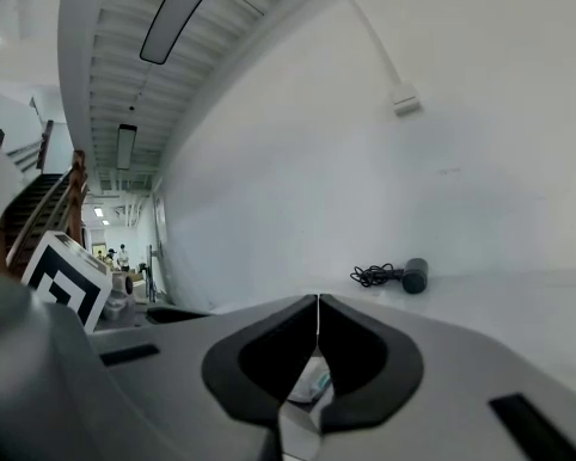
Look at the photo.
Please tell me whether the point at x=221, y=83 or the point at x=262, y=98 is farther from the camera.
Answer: The point at x=221, y=83
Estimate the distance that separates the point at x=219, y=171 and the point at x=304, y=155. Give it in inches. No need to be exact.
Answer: Approx. 30 inches
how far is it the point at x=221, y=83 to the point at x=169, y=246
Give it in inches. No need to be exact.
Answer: Approx. 90 inches
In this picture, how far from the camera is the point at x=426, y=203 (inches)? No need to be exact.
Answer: Approx. 17 inches
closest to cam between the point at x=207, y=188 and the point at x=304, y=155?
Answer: The point at x=304, y=155
